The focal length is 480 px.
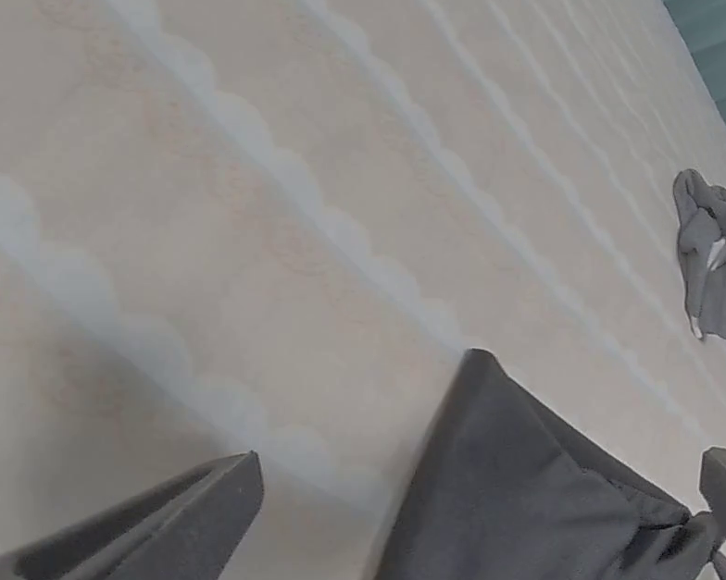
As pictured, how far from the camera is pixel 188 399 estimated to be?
140 millimetres

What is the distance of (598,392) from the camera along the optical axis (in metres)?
0.27

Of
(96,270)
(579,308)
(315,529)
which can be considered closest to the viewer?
(96,270)

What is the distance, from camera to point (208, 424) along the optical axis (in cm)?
14.2

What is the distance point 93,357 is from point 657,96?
689 mm

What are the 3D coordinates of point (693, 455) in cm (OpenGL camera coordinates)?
(28.5, -15.9, -35.6)

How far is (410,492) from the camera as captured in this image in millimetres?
173

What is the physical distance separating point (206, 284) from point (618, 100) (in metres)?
0.45

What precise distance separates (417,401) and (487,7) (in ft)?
0.87

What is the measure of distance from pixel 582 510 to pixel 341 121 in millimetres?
220

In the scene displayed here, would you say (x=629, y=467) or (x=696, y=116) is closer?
(x=629, y=467)

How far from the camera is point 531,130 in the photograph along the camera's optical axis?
0.29m

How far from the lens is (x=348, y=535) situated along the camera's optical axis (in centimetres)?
15.9

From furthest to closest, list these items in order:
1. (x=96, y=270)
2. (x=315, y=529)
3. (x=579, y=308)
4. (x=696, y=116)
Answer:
(x=696, y=116)
(x=579, y=308)
(x=315, y=529)
(x=96, y=270)

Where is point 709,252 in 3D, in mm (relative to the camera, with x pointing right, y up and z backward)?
(363, 33, -421)

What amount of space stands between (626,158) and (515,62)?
0.18 meters

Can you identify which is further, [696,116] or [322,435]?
[696,116]

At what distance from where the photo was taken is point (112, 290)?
13.3 centimetres

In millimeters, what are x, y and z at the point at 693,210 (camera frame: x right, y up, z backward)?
(385, 89, -473)

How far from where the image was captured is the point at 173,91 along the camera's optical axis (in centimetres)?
15.2

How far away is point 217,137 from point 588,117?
0.32 metres

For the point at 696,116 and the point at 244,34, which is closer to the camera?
the point at 244,34

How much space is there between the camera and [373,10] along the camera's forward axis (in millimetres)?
218
